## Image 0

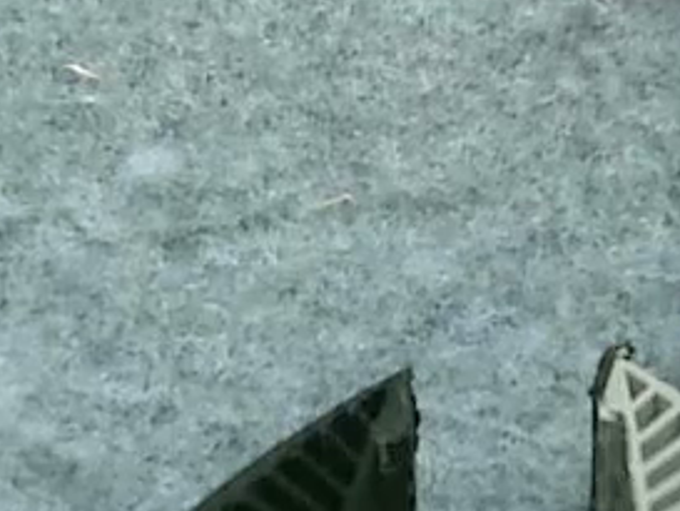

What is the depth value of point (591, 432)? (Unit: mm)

128

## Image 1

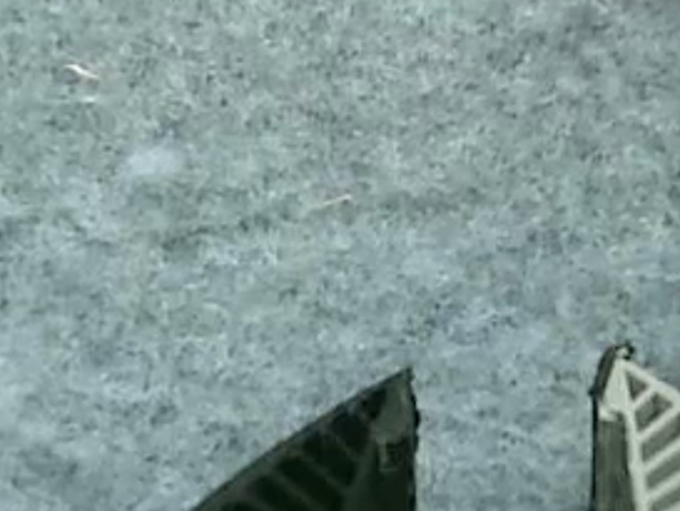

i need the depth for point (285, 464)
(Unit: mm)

113

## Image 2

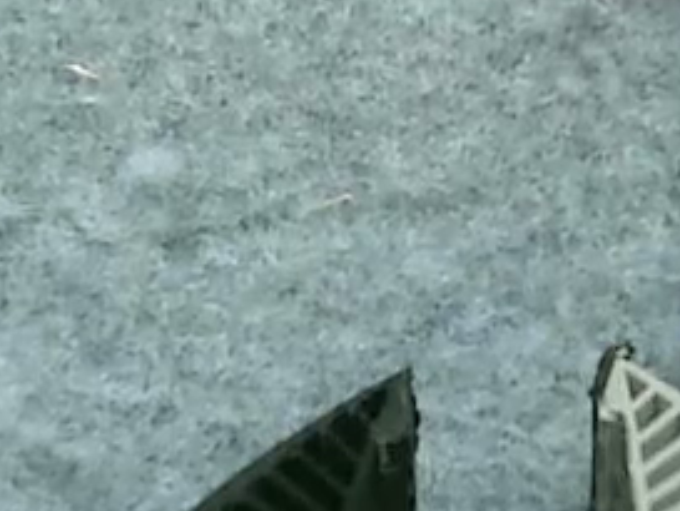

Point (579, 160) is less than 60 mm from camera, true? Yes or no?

No

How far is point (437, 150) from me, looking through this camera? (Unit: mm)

142

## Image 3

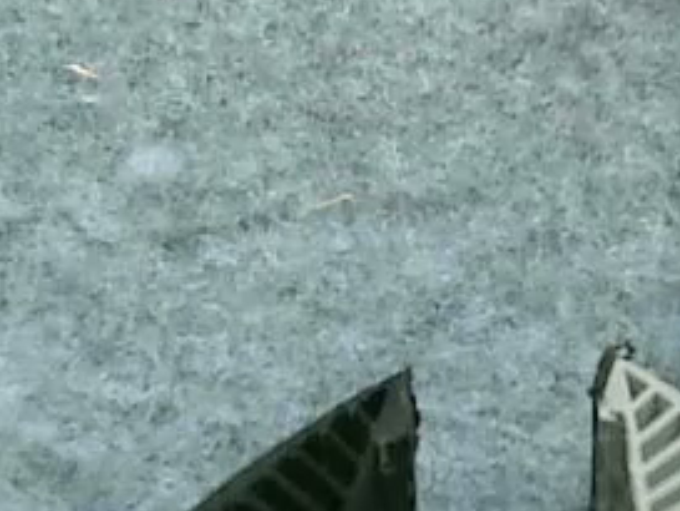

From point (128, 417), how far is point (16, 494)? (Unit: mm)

18

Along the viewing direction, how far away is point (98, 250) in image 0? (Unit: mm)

152

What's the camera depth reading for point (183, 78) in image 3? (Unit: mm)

151

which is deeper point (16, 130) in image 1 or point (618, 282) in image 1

point (16, 130) in image 1

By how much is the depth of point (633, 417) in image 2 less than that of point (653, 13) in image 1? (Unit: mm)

26

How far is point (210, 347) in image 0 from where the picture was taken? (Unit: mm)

147

